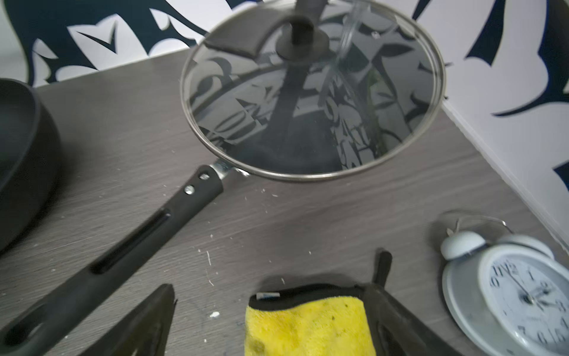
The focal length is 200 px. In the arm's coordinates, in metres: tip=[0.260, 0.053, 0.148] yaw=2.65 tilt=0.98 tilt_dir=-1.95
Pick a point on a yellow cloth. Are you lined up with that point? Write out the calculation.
Yellow cloth: at (308, 327)
Spot straight below the gripper: (293, 295)
Error right in the image ≈ 0.013 m
Error up in the image ≈ -0.024 m
Image right, in the arm's axes = (cos(yaw), sin(yaw)) = (cos(2.65), sin(2.65)) = (-0.882, 0.472)
Image up, in the arm's axes = (-sin(yaw), cos(yaw)) = (-0.472, -0.882)
Move = error right × image right + error up × image up = 0.013 × (-0.882, 0.472) + (-0.024) × (-0.472, -0.882) = (0.000, 0.027) m
Goal = tip + move = (0.260, 0.053) + (0.000, 0.027) = (0.260, 0.080) m
Distance to move = √(0.000² + 0.027²) = 0.027 m
Lined up (within 0.02 m)? 0.027 ≥ 0.02, so no
